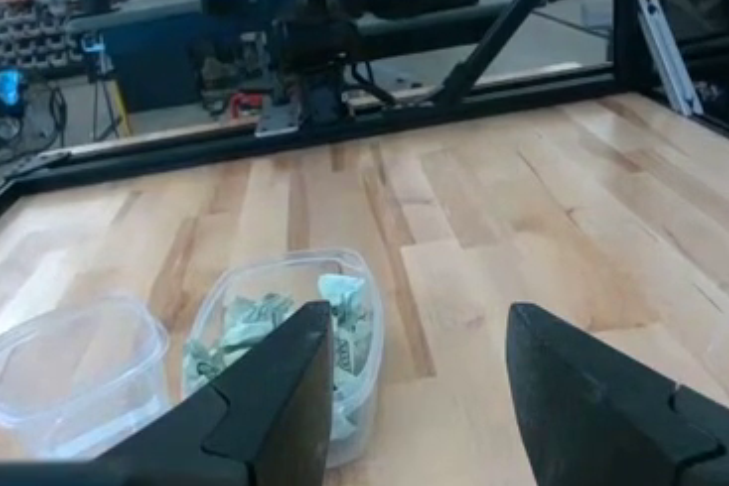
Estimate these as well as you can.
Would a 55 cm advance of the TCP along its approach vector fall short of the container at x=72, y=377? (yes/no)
no

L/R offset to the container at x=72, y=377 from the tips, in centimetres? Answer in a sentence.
To line the gripper up with the container at x=72, y=377, it needs to move 19.3 cm to the left.

